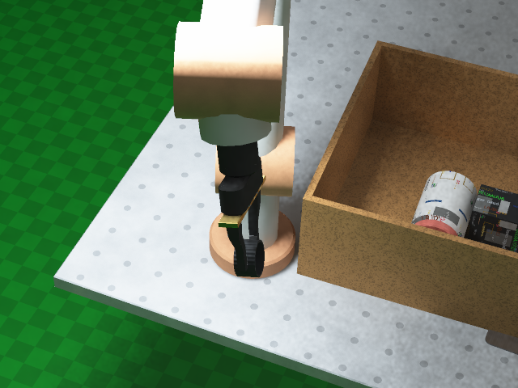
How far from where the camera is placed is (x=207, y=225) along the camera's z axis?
187.4 centimetres

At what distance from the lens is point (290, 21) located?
2.257m

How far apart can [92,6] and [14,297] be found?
1.179m

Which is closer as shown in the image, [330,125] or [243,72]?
[243,72]

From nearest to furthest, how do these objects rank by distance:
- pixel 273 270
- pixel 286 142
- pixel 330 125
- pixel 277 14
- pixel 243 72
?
pixel 243 72
pixel 277 14
pixel 286 142
pixel 273 270
pixel 330 125

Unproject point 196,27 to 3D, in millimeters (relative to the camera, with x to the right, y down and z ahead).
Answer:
(-66, -177, 1221)

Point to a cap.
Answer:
(252, 259)

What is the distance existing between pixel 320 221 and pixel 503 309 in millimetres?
299

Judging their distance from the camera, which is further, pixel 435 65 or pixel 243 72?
pixel 435 65

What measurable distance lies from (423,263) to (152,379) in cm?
113.4

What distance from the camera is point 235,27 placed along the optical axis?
48.24 inches

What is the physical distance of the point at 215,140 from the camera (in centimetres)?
124.8

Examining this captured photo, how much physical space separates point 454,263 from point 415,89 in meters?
0.420

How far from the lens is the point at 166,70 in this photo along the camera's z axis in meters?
3.431

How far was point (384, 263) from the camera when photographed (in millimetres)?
1719

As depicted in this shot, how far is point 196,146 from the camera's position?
2002 mm

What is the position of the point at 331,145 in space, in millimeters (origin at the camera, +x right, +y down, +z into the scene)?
(111, -74, 1766)

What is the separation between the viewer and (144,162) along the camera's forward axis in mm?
1971
